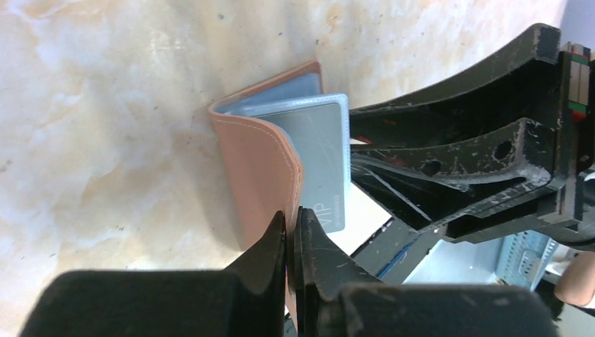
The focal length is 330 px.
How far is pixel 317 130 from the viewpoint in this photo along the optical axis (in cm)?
16.8

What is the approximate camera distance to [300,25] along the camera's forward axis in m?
0.18

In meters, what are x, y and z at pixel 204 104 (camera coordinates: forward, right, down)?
(0.161, -0.045, -0.031)

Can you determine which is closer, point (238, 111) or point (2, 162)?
point (2, 162)

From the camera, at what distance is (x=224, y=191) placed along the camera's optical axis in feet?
0.61

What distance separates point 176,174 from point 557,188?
0.16 meters

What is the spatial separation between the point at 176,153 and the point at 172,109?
0.02 metres

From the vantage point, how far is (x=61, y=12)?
113mm

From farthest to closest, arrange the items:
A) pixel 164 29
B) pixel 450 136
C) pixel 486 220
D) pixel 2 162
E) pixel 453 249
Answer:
pixel 453 249 → pixel 450 136 → pixel 486 220 → pixel 164 29 → pixel 2 162

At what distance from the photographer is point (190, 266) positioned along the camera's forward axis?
18.8 cm

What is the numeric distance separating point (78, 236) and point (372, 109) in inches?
6.27

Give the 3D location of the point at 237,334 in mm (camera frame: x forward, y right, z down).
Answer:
(31, -6, 16)

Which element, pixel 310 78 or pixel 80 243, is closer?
pixel 80 243

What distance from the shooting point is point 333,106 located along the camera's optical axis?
0.542ft

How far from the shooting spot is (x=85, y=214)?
140mm

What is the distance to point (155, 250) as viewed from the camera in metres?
0.17

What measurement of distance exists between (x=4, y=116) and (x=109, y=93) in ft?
0.11

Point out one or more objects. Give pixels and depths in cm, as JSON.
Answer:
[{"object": "greyish credit card", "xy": [320, 154], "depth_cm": 17.2}]
